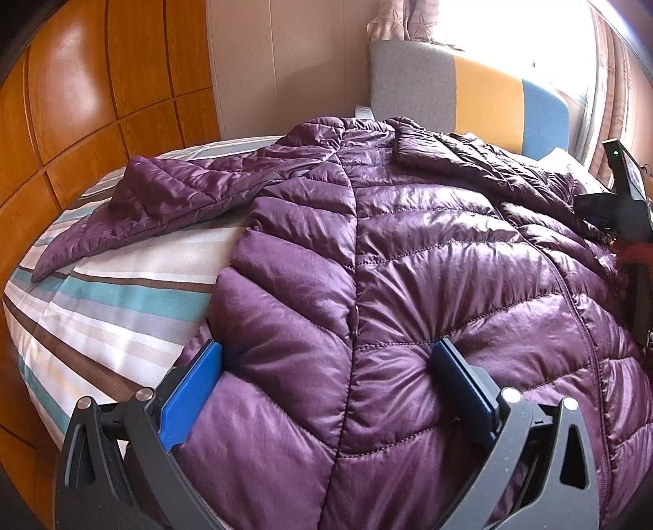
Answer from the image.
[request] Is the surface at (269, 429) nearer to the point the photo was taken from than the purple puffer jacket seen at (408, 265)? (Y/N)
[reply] Y
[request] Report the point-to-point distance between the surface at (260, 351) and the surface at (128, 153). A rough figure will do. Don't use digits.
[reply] one hundred sixteen centimetres
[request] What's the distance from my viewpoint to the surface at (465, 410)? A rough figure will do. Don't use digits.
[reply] seven centimetres
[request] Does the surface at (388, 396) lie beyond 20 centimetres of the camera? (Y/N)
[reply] N
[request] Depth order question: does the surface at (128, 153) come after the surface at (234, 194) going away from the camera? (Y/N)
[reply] Y
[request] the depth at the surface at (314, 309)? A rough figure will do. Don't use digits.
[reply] eleven centimetres
